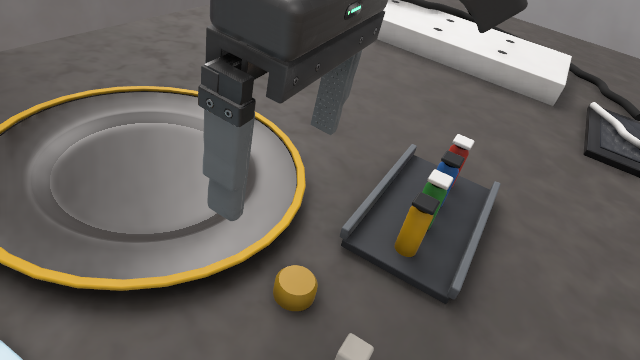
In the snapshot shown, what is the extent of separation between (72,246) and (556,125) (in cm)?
74.4

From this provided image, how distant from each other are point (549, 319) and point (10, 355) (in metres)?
0.428

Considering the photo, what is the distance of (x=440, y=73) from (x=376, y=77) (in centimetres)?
15.6

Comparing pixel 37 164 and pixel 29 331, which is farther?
pixel 37 164

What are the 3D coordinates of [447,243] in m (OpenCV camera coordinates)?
(0.129, 0.064, 0.430)

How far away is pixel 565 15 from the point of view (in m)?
1.982

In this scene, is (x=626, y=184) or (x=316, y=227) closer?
(x=316, y=227)

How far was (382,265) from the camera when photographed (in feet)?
1.298

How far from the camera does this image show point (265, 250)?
39.2cm

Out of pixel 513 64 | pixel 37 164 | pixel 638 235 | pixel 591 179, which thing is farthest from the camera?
pixel 513 64

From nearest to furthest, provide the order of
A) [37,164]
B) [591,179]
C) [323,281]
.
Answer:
[323,281], [37,164], [591,179]

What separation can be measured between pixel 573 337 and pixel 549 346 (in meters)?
0.031

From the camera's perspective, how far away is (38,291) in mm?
319

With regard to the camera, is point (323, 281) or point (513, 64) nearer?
point (323, 281)

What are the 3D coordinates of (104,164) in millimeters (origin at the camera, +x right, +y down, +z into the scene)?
(-221, -16, 434)

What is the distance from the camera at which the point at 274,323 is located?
33.5 cm

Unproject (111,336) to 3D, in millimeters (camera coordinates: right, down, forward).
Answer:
(-149, 112, 302)

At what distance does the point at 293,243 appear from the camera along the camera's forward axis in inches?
15.95

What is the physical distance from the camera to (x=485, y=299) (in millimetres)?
396

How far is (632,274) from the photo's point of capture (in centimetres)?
46.4

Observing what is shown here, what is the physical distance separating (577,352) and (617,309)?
88 millimetres

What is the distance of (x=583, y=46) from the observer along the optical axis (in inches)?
47.43

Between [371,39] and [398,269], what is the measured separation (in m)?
0.215
